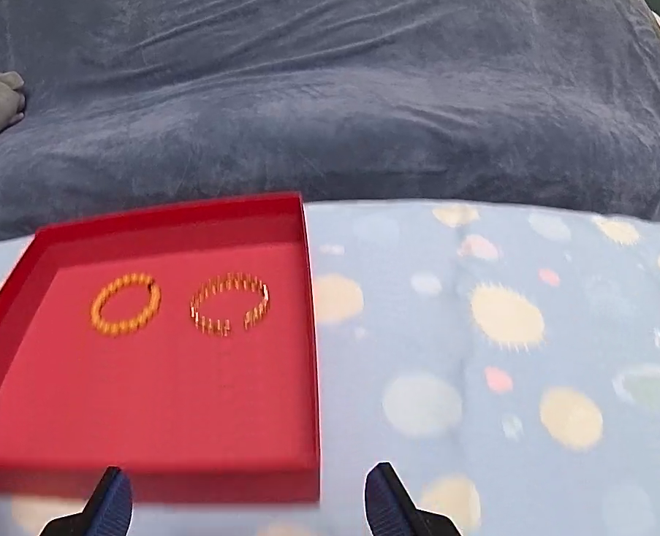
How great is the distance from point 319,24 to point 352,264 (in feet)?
3.013

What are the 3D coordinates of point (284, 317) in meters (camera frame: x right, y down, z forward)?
(-0.032, 0.035, 0.320)

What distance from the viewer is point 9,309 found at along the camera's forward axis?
0.969 feet

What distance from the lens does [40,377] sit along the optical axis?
0.907ft

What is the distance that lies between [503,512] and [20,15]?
1.703 metres

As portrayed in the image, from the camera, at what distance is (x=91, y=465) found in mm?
173

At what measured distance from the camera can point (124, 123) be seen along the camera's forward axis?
2.876ft

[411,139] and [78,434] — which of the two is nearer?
[78,434]

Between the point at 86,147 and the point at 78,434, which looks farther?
the point at 86,147

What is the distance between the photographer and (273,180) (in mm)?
831

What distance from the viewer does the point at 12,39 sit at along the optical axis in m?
1.090

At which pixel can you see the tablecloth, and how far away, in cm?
[574,419], 24.9 cm

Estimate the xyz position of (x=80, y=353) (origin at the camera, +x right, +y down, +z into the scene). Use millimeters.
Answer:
(-184, 58, 296)

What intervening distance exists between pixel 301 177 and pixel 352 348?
58.4 centimetres

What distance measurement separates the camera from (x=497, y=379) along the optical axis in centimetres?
27.6

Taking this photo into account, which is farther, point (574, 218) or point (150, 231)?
point (574, 218)

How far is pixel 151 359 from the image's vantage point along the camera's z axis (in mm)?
290

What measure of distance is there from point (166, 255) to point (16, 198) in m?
0.672
